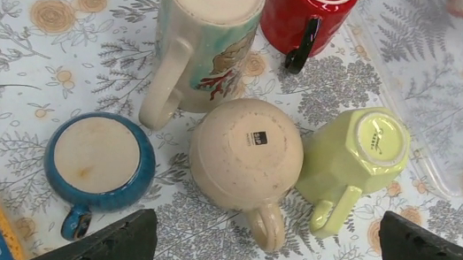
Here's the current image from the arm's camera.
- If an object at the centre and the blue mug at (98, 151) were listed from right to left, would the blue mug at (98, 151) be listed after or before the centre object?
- after
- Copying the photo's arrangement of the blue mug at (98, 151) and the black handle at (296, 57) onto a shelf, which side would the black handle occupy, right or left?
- right
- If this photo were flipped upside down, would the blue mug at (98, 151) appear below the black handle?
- no
